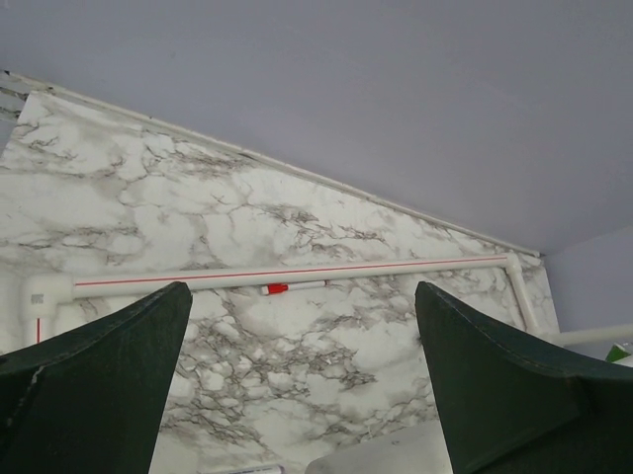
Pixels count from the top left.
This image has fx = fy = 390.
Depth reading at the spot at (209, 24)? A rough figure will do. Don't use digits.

Forty-four centimetres

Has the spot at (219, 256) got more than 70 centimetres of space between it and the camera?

No

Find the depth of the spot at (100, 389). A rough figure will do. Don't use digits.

Nine centimetres

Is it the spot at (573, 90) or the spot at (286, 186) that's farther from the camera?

The spot at (286, 186)

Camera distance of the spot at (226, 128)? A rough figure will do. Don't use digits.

Sixty centimetres

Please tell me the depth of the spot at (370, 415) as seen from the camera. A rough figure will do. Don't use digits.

Fifty-eight centimetres

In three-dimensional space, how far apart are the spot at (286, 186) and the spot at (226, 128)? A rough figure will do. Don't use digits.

Thirteen centimetres

